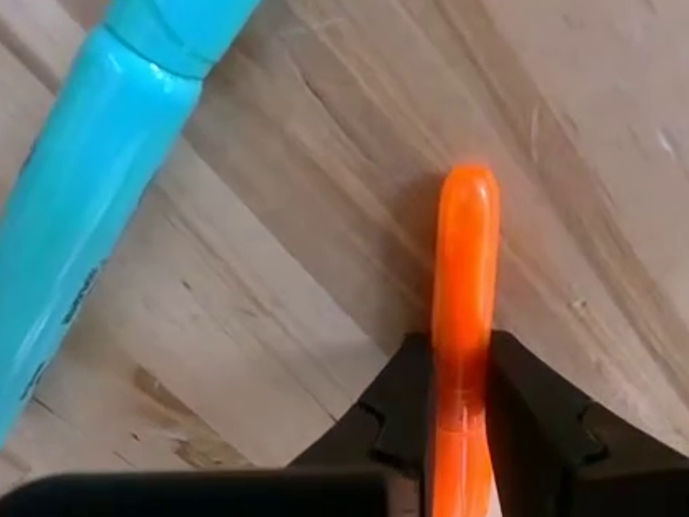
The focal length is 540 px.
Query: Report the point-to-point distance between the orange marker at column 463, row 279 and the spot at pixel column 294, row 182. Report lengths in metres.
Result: Approx. 0.035 meters.
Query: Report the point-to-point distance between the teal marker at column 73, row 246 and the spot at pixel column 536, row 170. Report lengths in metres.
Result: Approx. 0.077 meters.
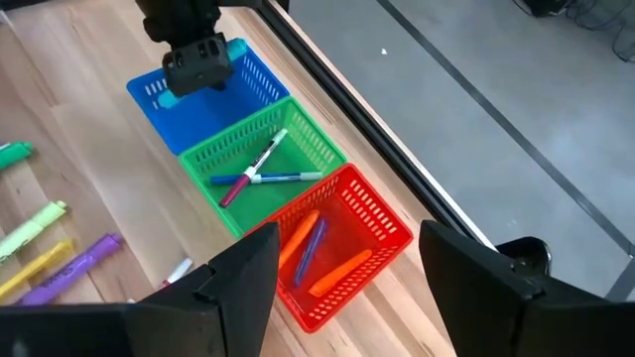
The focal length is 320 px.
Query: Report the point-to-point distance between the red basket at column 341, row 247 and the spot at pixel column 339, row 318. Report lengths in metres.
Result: Approx. 0.079 meters.
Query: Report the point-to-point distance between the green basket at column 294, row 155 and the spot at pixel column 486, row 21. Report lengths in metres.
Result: Approx. 2.183 meters.
